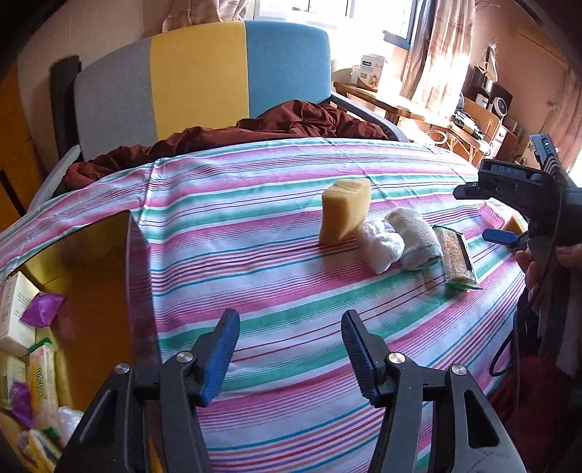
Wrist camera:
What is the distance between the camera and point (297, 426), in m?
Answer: 0.127 m
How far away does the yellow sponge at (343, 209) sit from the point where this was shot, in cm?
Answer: 20.8 cm
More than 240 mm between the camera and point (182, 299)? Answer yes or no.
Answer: no
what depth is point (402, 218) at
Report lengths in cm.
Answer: 22.7 cm
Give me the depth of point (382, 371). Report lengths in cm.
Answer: 6.9 cm
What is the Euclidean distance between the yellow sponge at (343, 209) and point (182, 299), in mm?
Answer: 173 mm
